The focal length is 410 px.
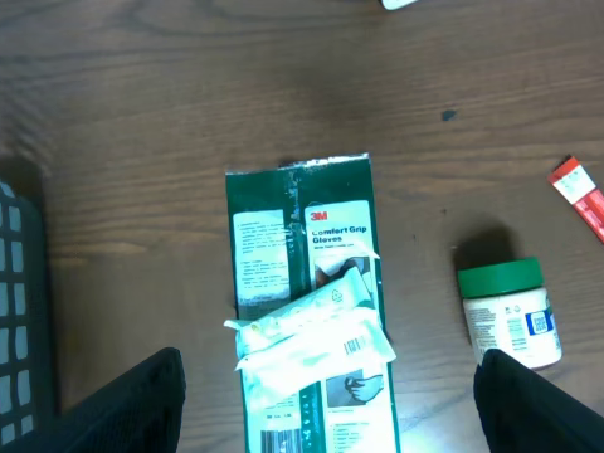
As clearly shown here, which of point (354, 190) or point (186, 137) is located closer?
point (354, 190)

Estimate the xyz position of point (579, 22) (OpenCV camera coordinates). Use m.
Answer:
(0.282, -0.208, 0.395)

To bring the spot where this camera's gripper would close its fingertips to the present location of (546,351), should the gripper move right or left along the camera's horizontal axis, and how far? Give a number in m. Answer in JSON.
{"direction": "right", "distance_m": 0.180}

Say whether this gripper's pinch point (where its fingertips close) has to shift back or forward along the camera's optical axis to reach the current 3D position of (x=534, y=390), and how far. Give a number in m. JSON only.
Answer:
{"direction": "back", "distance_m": 0.026}

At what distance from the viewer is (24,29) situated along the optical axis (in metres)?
0.453

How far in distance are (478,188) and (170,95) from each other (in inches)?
12.65

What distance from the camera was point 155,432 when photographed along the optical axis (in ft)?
0.287

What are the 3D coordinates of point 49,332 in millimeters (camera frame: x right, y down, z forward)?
(-239, 101, 401)

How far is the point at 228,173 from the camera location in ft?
1.332

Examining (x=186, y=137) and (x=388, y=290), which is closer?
(x=388, y=290)

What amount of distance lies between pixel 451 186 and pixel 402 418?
218 millimetres

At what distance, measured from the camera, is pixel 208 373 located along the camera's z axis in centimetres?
38.2

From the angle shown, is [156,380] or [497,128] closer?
[156,380]

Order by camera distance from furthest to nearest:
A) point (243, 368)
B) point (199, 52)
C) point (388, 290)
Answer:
1. point (199, 52)
2. point (388, 290)
3. point (243, 368)

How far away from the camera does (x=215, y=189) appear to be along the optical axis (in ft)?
1.330

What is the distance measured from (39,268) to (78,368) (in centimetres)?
10.0

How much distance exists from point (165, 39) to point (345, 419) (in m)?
0.414

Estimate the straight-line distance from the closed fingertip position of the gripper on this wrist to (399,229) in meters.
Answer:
0.303

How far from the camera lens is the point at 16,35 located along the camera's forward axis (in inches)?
17.81

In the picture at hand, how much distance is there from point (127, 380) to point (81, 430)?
0.015 metres

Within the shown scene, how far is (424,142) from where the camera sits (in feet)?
1.287

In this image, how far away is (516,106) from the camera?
389 mm

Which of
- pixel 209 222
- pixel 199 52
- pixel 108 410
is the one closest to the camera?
pixel 108 410

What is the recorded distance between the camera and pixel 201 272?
1.297ft

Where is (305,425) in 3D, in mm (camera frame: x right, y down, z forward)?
(3, 173, 354)

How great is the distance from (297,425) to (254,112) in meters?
0.297

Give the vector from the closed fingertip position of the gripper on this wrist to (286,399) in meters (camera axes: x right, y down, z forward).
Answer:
(-0.018, 0.118, 0.264)
